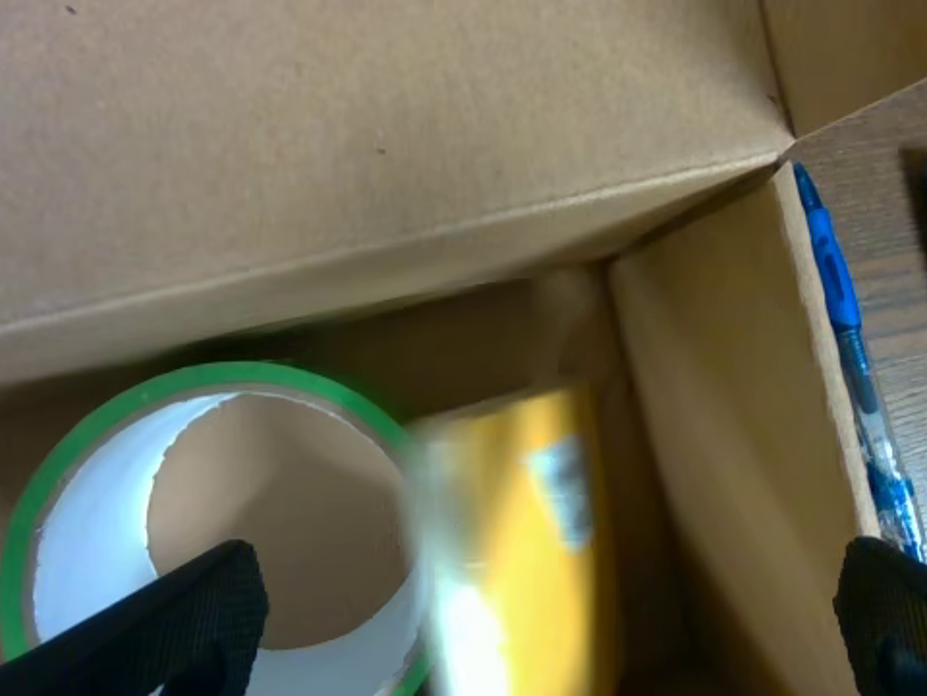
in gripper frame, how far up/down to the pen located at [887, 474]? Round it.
down by 6cm
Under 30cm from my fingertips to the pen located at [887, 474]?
yes
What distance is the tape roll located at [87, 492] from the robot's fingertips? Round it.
11cm
